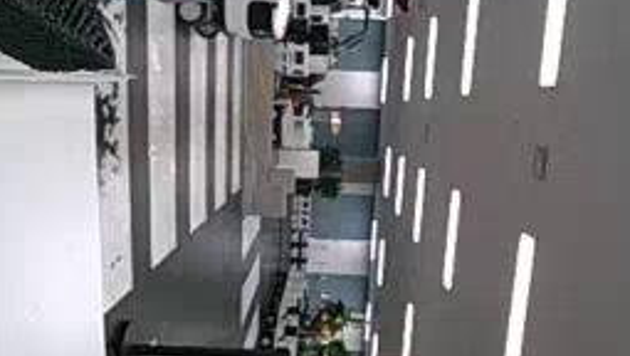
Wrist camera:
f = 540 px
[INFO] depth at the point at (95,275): 0.66 m.
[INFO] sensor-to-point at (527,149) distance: 4.43 m.
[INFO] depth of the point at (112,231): 2.61 m.
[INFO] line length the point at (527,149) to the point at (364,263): 7.22 m.
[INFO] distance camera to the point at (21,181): 0.49 m.
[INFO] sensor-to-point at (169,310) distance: 3.65 m.
